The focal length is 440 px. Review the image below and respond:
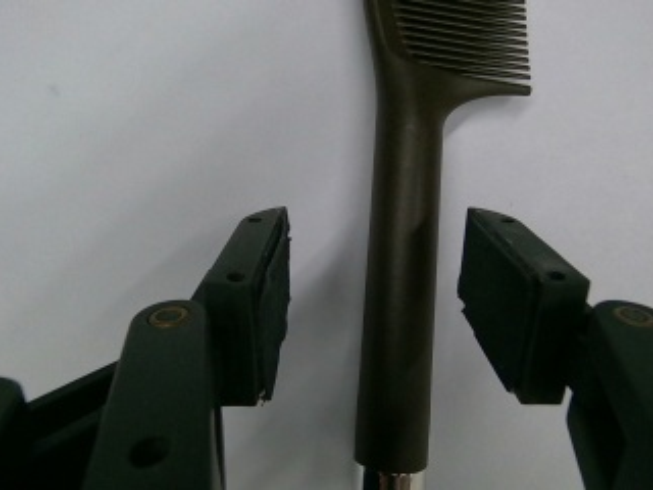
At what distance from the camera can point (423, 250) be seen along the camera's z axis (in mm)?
116

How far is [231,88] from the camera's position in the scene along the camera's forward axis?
0.133 m

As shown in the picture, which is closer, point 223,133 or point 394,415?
point 394,415

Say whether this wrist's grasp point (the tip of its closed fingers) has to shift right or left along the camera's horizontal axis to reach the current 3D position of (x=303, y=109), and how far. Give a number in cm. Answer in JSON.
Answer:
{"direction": "left", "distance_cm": 2.2}

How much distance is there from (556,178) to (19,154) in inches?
6.24

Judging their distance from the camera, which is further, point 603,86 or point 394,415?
point 603,86

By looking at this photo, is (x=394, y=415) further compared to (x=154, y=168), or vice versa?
(x=154, y=168)

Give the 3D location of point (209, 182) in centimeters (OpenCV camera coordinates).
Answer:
(-3.4, -1.8, 13.1)

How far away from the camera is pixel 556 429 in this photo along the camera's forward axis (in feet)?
0.419

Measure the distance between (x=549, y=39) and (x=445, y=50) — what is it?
0.038m

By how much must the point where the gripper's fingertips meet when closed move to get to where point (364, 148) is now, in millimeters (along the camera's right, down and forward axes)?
(-4, -36, 19)

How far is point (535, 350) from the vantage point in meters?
0.072

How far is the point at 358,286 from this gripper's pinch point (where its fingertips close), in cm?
1.9

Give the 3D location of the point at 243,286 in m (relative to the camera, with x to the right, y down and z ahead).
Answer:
(-0.013, 0.007, 0.073)

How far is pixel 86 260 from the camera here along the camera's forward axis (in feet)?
0.425

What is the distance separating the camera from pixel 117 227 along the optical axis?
0.130 meters

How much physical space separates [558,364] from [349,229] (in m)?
0.071

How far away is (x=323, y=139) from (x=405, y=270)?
0.047 m

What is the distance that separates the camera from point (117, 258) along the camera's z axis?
0.425 ft

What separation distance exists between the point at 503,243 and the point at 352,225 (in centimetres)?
5.5

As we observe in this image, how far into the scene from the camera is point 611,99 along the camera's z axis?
133 mm

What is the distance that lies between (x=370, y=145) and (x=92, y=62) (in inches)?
3.35

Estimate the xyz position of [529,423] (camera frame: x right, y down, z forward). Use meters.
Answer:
(0.060, 0.053, 0.128)

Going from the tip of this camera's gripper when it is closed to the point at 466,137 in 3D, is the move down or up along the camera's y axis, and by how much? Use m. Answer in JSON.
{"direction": "up", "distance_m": 0.040}

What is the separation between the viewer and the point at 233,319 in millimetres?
74
